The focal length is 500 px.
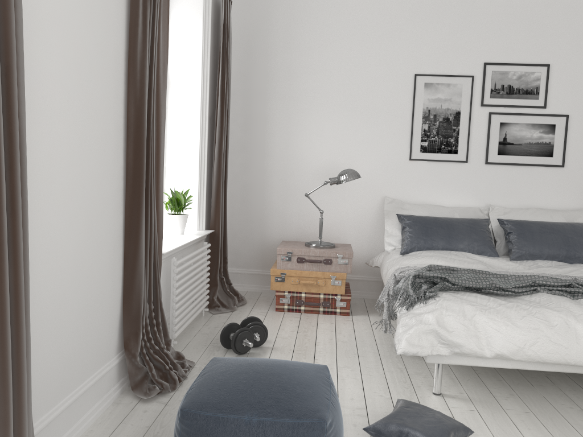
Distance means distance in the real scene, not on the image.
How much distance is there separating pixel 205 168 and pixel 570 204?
341 cm

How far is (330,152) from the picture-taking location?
4896mm

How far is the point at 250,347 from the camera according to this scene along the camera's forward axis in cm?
329

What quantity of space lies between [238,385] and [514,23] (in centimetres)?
435

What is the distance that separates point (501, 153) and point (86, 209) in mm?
3900

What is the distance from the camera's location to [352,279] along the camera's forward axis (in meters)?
4.96

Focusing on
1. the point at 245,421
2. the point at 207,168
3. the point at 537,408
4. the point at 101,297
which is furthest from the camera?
the point at 207,168

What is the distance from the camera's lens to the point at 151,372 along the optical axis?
8.66ft

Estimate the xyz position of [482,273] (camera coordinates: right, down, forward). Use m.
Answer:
(1.23, 0.35, 3.25)

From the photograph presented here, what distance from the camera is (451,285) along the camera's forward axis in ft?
9.85

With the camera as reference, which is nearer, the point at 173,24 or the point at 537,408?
the point at 537,408

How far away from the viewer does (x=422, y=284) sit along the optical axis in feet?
9.95

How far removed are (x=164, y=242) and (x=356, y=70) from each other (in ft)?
8.41

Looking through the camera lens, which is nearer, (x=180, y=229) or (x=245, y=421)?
(x=245, y=421)

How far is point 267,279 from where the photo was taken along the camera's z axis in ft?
16.5

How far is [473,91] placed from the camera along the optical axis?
4749mm

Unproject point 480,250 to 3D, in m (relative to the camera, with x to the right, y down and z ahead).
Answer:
(1.56, 0.26, 4.19)

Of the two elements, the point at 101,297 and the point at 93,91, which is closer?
the point at 93,91

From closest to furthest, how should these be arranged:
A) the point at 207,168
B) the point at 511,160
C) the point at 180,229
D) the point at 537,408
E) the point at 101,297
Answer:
the point at 101,297, the point at 537,408, the point at 180,229, the point at 207,168, the point at 511,160

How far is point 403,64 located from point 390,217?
1.47 metres

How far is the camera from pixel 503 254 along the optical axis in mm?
4395

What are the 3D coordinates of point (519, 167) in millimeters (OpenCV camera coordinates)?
(2155, -487, 4771)

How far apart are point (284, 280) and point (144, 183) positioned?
1.97 metres
